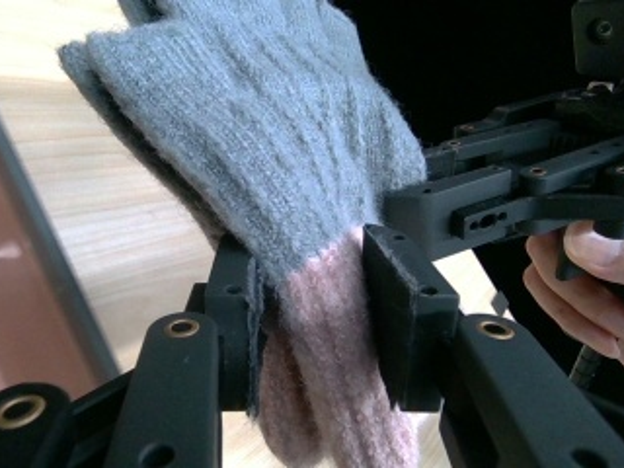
Operator: Does the point at (197, 338) lie farther from the camera than the point at (340, 162)?
Robot: No
Operator: the camera and the point at (587, 332) more than 11 cm apart?
Robot: Yes
Operator: Can you tell me whether the point at (603, 199) or the point at (357, 305) is closer to the camera?
Robot: point at (357, 305)
Operator: Who is nearer to the camera, the point at (250, 188) or the point at (285, 77)?
Robot: point at (250, 188)
Operator: From the point at (357, 305), how far is the point at (197, 338) (centimeters)? Digits only.
Robot: 4.1
